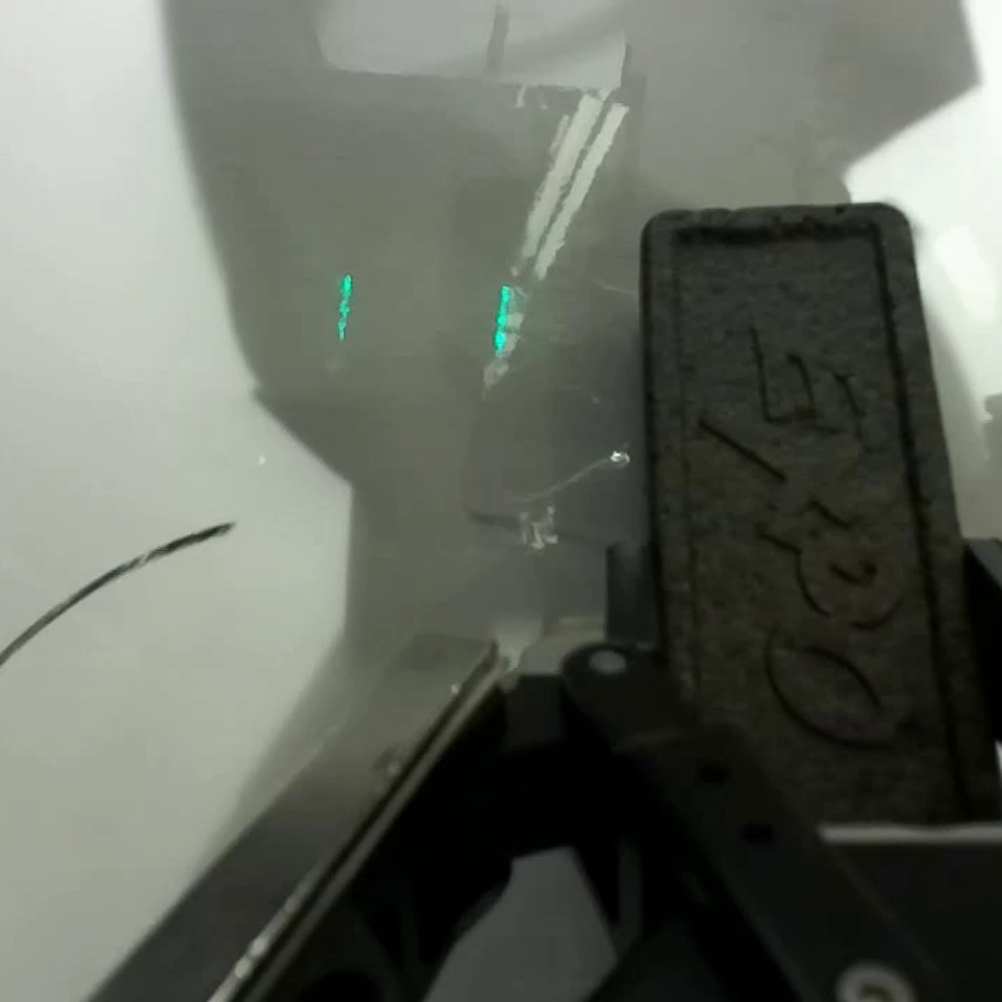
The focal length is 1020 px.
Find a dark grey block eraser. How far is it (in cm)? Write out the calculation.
Position in the image: (802, 503)
Endpoints: (652, 545), (953, 496)
Size in pixels = √((953 − 652)² + (545 − 496)²) = 305 px
Physical size ≈ 4.9 cm
Depth = focal length × physical size ÷ size in pixels = 1020 × 4.9 ÷ 305 = 16.4 cm
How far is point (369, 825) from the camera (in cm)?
9.3
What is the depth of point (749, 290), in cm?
18.1
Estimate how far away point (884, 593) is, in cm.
15.7
